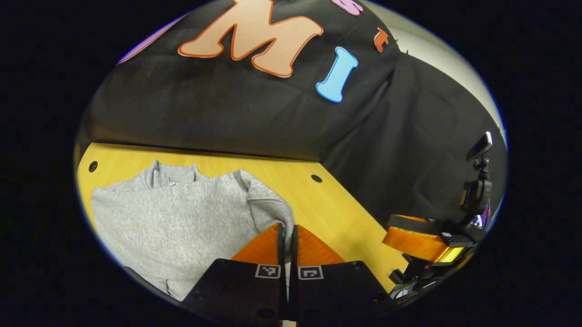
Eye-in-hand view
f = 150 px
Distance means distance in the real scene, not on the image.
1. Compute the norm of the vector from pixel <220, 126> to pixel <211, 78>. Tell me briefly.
The distance from pixel <220, 126> to pixel <211, 78> is 0.156 metres.
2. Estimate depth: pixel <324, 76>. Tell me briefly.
Along the camera's viewing axis, pixel <324, 76> is 0.352 metres out.
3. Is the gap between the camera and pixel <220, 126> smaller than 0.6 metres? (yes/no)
Yes
